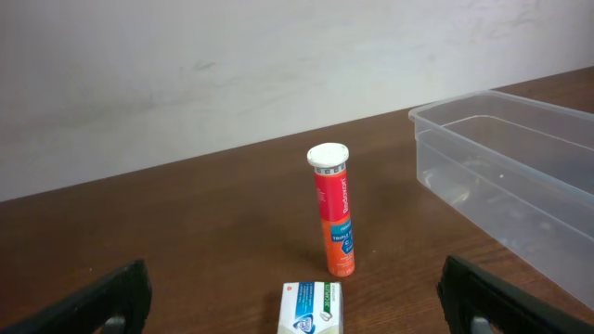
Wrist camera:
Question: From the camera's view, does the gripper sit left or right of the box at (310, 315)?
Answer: left

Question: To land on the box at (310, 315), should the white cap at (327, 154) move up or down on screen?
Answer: down

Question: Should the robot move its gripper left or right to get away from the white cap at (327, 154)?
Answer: left

